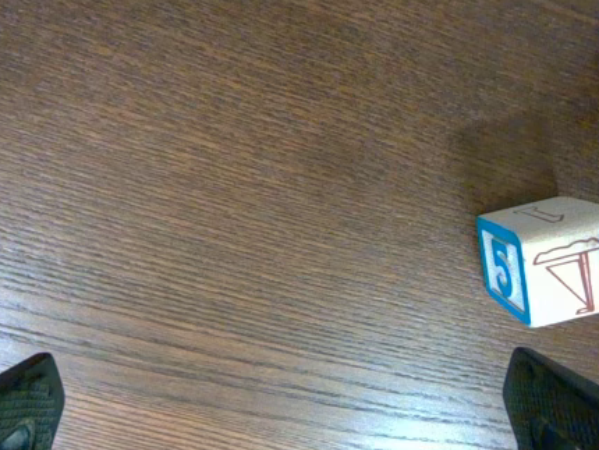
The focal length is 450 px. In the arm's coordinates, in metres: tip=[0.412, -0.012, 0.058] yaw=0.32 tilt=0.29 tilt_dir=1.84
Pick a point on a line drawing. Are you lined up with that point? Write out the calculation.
Line drawing: at (566, 255)
Where the gripper would land: (281, 278)
Gap right in the image ≈ 0.082 m
Gap up in the image ≈ 0.017 m
Image right, in the arm's axes = (cos(yaw), sin(yaw)) = (cos(0.32), sin(0.32)) = (0.949, 0.315)
Image up, in the arm's axes = (-sin(yaw), cos(yaw)) = (-0.315, 0.949)
Move = gap right × image right + gap up × image up = 0.082 × (0.949, 0.315) + 0.017 × (-0.315, 0.949) = (0.072, 0.042) m
Target = tip + move = (0.412, -0.012) + (0.072, 0.042) = (0.484, 0.030) m
Length of the move = √(0.072² + 0.042²) = 0.083 m
Lined up (within 0.02 m)? 0.083 ≥ 0.02, so no
